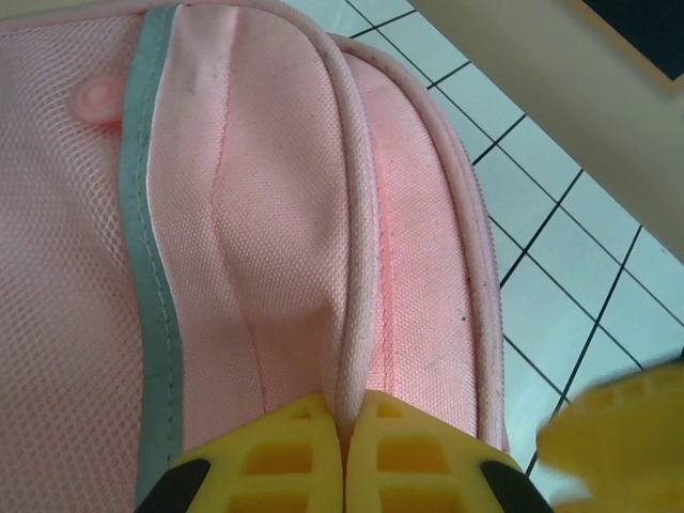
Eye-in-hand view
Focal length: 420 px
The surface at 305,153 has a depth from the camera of 10.3cm.
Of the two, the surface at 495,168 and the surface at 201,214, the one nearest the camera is the surface at 201,214.
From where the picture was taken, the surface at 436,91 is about 49.3cm away.
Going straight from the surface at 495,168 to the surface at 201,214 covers 42.4cm.
